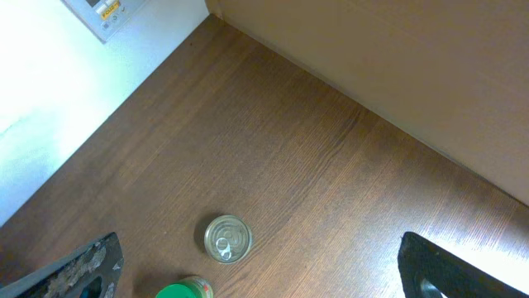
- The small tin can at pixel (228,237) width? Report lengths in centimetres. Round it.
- 8 centimetres
